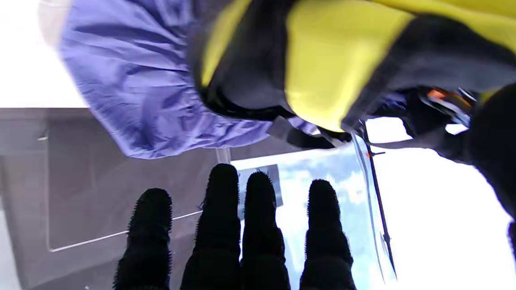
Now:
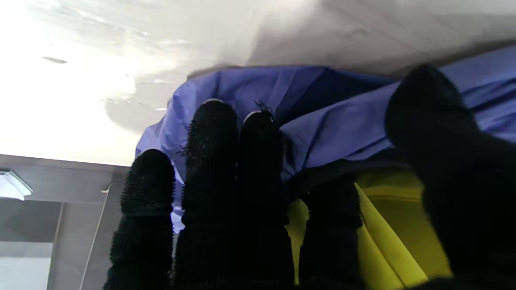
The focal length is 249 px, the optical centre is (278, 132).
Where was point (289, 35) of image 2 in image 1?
out of view
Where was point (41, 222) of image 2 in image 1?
out of view
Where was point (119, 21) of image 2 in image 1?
out of view
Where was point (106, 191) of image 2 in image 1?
[44, 138]
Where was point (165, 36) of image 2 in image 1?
out of view
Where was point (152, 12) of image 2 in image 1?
out of view
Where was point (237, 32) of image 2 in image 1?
out of view
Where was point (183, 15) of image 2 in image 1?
out of view
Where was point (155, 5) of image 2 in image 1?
out of view
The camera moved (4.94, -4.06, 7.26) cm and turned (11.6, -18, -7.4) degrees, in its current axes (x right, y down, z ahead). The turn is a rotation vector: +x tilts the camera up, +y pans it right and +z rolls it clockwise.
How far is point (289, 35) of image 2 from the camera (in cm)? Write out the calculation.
Same point in image 1: out of view, so can't triangulate
Depth ≈ 10.8 cm
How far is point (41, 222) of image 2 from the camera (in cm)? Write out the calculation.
Same point in image 1: out of view, so can't triangulate
Depth ≈ 38.7 cm
